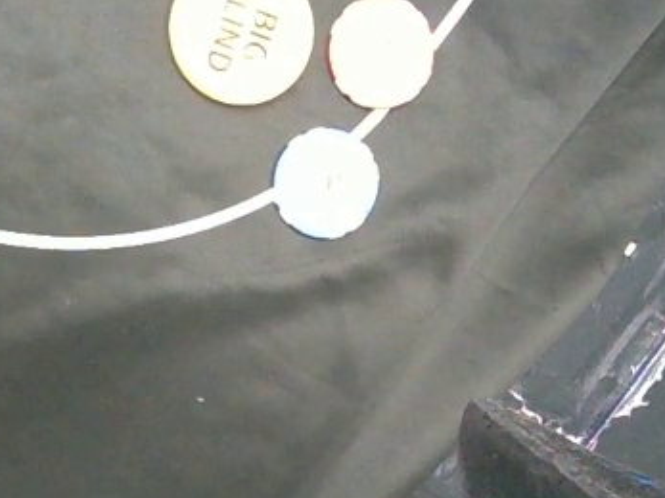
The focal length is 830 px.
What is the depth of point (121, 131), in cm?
28.8
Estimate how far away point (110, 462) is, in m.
0.307
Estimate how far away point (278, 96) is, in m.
0.295
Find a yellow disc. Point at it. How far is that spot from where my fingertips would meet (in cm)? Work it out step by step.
Where the fingertips would meet: pixel (209, 411), depth ≈ 14.9 cm
Yellow disc: pixel (240, 8), depth ≈ 28.6 cm
Ahead = object depth - fingertip depth = 28.6 - 14.9 = 13.7 cm
Right of the fingertips ≈ 0.9 cm
Down from the fingertips ≈ -12.3 cm
Straight-line distance = sqrt(ahead^2 + right^2 + down^2) = sqrt(13.7^2 + 0.9^2 + (-12.3)^2) = 18.4 cm
